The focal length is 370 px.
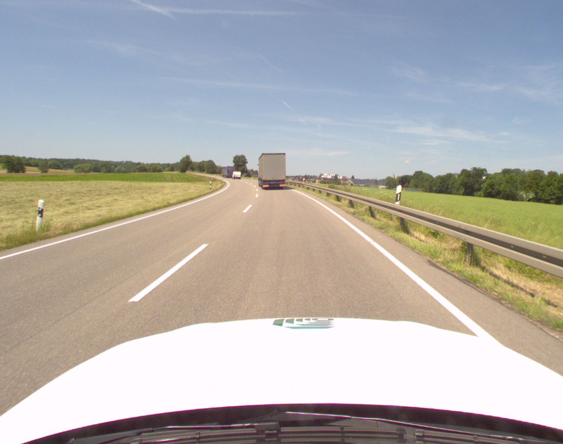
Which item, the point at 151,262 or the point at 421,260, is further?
the point at 151,262

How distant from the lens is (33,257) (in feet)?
26.0

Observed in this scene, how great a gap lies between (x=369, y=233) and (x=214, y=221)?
6029 millimetres

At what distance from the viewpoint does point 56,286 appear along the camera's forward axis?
5794mm

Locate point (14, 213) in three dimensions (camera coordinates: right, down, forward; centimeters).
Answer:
(-1487, -56, 2175)

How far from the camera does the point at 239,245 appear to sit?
8633mm

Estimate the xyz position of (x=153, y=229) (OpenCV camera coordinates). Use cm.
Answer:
(-391, 19, 1184)

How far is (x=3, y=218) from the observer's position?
20024mm

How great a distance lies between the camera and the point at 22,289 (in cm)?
564

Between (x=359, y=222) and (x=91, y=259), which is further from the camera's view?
(x=359, y=222)

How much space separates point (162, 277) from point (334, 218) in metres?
8.23

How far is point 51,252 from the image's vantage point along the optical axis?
27.7ft

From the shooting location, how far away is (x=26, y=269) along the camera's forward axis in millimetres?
6993

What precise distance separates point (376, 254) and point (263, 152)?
33181 millimetres

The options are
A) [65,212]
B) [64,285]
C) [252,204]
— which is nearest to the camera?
[64,285]

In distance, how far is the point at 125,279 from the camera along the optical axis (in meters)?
6.11

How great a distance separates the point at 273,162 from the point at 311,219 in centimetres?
2702

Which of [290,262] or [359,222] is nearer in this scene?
[290,262]

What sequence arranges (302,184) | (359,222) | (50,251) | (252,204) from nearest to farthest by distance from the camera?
(50,251) → (359,222) → (252,204) → (302,184)

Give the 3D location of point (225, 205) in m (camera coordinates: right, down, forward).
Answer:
(-3.11, -0.98, 21.22)

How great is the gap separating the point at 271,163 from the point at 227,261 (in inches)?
1305

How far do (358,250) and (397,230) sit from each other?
290 centimetres

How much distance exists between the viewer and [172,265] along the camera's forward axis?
7.02 meters
